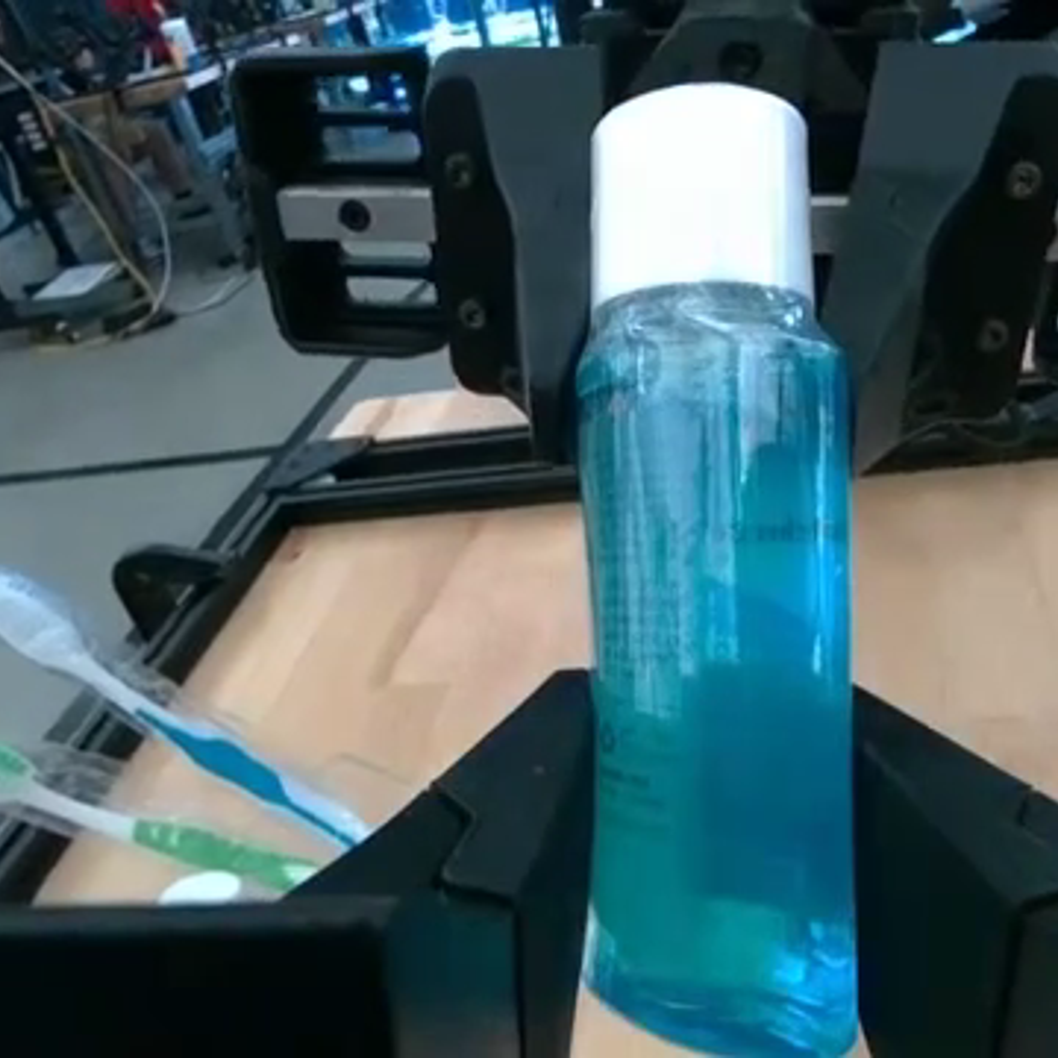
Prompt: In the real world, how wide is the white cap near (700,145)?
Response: 0.022 meters

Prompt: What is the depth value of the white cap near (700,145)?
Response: 0.095 meters

